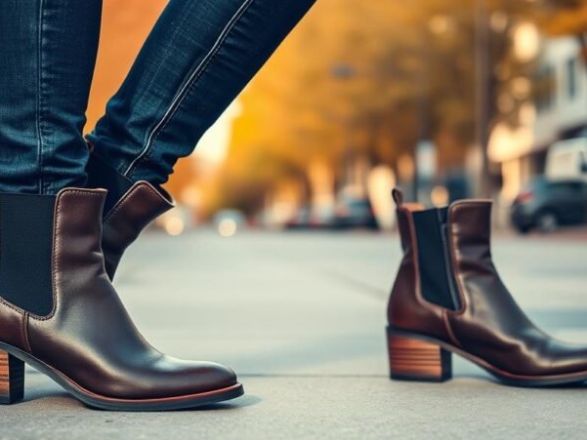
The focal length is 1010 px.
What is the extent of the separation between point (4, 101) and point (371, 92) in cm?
3265

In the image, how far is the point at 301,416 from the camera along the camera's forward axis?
5.88 feet

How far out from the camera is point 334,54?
35.9 m

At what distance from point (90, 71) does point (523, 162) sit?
4557 cm

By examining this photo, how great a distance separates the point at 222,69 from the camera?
1.97m

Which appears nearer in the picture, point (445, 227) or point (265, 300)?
point (445, 227)

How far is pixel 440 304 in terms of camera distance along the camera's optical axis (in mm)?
2318

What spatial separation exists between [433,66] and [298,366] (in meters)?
30.6

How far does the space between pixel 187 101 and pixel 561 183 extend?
2311 cm

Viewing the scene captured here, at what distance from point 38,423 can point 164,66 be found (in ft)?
2.34

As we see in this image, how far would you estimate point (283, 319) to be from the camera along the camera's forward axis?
4005 mm

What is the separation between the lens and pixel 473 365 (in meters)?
2.73

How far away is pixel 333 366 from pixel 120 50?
2292 cm

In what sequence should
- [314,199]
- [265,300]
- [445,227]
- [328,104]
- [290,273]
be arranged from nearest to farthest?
1. [445,227]
2. [265,300]
3. [290,273]
4. [328,104]
5. [314,199]

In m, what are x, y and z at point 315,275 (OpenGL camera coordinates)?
(0.17, -0.42, -7.67)

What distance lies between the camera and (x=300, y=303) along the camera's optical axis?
15.9 ft

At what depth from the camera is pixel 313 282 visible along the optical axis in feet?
22.1

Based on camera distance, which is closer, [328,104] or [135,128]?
[135,128]

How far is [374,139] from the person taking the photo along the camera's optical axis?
3791cm

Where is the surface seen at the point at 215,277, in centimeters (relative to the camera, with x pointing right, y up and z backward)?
(-57, -42, -730)

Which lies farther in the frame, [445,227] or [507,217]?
[507,217]

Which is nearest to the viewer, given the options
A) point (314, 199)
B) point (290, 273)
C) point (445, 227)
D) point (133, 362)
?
point (133, 362)

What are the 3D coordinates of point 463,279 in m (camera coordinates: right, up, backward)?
(0.39, -0.14, -2.32)
